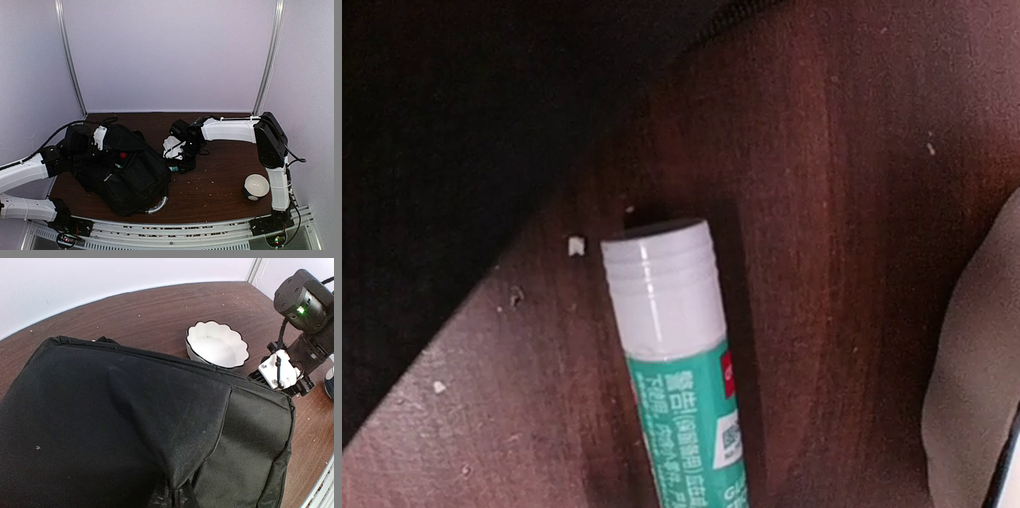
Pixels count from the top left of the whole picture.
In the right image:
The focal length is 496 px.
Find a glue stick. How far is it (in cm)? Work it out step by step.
Location: (679, 405)
Edges: (639, 417), (737, 398)
Apparent size = √((737 − 639)² + (417 − 398)²) = 100 px
Physical size ≈ 1.9 cm
Distance from the camera = focal length × physical size ÷ apparent size = 496 × 1.9 ÷ 100 = 9.4 cm
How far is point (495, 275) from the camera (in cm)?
10.0
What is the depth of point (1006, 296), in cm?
7.4
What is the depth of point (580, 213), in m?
0.10
